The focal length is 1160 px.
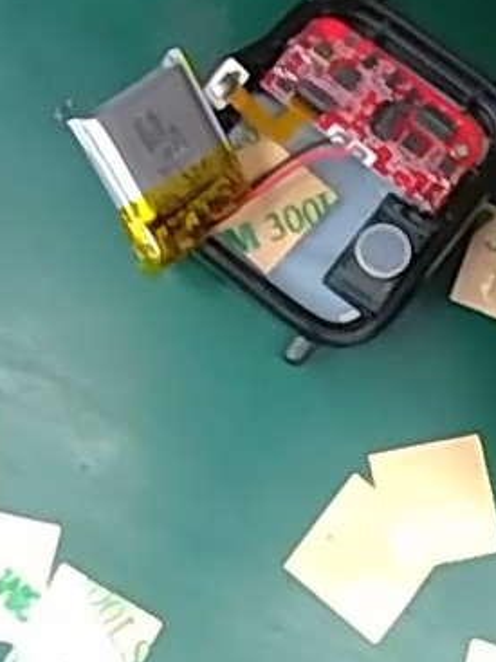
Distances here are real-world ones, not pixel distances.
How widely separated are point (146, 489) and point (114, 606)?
1.5 centimetres

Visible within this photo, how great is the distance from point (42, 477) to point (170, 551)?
0.065 feet

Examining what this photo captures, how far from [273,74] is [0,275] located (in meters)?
0.047

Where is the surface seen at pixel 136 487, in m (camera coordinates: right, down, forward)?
(-0.015, 0.021, 0.160)

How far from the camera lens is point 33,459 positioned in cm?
16.1

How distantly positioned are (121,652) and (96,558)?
0.012m

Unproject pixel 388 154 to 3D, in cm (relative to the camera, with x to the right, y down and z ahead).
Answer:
(1.9, -2.4, 15.6)

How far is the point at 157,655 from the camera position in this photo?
0.156 meters

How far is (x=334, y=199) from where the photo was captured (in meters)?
0.162

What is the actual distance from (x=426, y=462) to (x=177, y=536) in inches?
1.36

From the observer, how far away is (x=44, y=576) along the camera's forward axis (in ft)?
0.518

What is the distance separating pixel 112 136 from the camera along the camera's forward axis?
14.1cm

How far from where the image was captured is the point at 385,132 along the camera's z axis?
6.18 inches

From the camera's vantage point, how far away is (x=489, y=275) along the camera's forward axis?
161mm

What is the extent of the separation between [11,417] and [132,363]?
0.018m

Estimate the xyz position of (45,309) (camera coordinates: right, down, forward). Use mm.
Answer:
(-28, -3, 164)

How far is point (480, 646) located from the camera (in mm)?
156

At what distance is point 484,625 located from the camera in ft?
0.511
